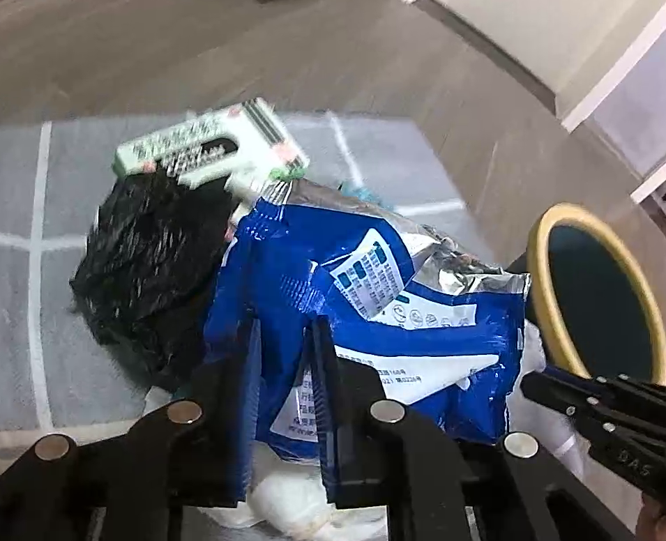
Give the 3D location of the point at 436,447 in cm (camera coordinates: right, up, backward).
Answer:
(1.9, -3.2, -7.2)

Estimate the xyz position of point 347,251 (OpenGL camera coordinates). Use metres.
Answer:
(0.004, 0.005, -0.122)

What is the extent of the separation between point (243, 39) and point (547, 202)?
806mm

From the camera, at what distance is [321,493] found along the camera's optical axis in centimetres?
18.6

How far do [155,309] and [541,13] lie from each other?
1.733 metres

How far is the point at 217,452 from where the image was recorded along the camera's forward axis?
7.4cm

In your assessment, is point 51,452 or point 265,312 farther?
point 265,312

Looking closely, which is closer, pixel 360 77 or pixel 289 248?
pixel 289 248

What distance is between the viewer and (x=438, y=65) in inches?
42.71

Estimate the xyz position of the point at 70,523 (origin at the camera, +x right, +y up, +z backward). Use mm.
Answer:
(-41, -43, -52)

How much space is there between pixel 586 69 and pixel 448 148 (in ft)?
3.206

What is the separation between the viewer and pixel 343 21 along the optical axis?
38.93 inches

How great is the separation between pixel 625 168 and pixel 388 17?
101.7 centimetres

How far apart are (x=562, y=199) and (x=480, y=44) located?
2.408 feet

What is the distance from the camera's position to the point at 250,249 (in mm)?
120

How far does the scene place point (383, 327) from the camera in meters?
0.146

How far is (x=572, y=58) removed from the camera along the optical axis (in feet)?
4.452

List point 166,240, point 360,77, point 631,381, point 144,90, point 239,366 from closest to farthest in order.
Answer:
point 239,366 → point 166,240 → point 631,381 → point 144,90 → point 360,77

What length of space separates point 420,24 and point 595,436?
136.2 centimetres

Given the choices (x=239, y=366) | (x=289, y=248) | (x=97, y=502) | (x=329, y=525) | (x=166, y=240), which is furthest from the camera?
(x=166, y=240)

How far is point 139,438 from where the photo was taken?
7.0cm

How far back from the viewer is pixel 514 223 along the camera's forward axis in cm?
85.4

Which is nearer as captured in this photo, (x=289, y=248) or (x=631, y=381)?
(x=289, y=248)
